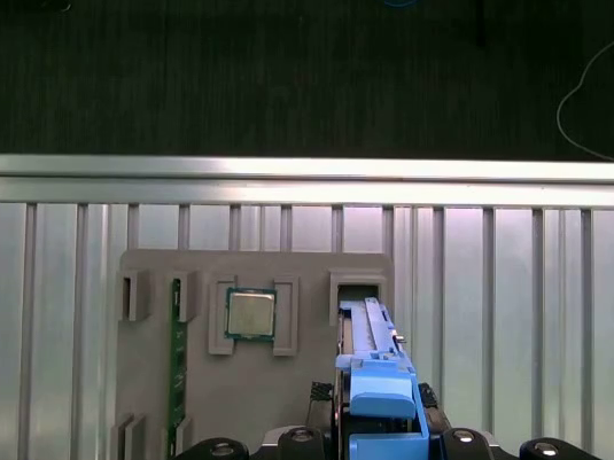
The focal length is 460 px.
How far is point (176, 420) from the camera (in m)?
0.324
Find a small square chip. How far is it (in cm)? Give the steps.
Position in the image: (251, 305)
Edges: (249, 338), (251, 288)
Size in the image = √((251 − 249)² + (338 − 288)²) = 50 px
Actual size ≈ 3.7 cm
Distance from the camera = focal length × actual size / size in the image = 460 × 3.7 / 50 = 34.0 cm
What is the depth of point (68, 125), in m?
1.155
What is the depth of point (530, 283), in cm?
35.7
